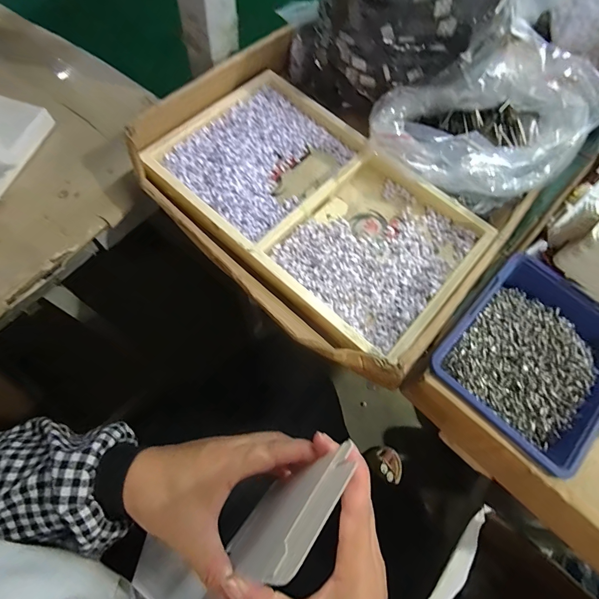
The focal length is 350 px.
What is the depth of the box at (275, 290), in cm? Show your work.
Endpoints: (131, 122), (446, 332)
Actual size ≈ 38.4 cm
Size in the image = √((446 - 131)² + (332 - 122)²) = 379 px
Depth = focal length · actual size / size in the image = 350 · 38.4 / 379 = 35.5 cm
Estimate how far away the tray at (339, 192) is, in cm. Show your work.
Endpoints: (179, 124), (440, 309)
Actual size ≈ 33.3 cm
Size in the image = √((440 - 179)² + (309 - 124)²) = 320 px
Depth = focal length · actual size / size in the image = 350 · 33.3 / 320 = 36.4 cm
